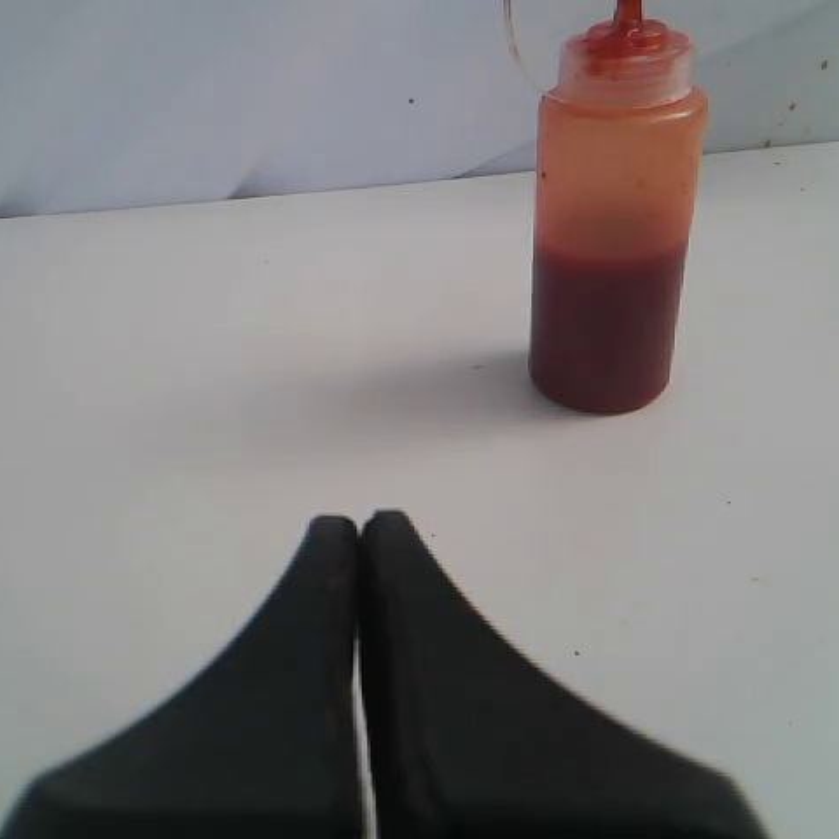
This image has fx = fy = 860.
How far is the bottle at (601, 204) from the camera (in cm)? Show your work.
Real span ≈ 7.1 cm
Opposite edges: (535, 195), (692, 218)
Span in the image = sqrt((692 - 535)^2 + (218 - 195)^2) = 159 px
Depth = focal length * real span / span in the image = 860 * 7.1 / 159 = 38.4 cm
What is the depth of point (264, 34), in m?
0.627
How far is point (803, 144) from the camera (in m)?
0.715
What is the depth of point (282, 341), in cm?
51.6
